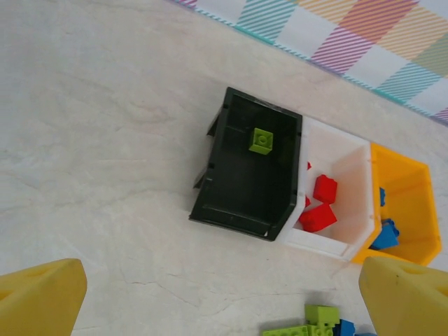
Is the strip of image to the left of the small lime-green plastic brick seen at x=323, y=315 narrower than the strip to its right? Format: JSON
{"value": "no"}

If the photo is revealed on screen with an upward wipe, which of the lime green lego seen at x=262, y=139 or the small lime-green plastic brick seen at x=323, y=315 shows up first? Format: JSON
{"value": "the small lime-green plastic brick"}

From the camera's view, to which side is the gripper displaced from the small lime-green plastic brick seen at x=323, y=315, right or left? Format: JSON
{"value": "left"}

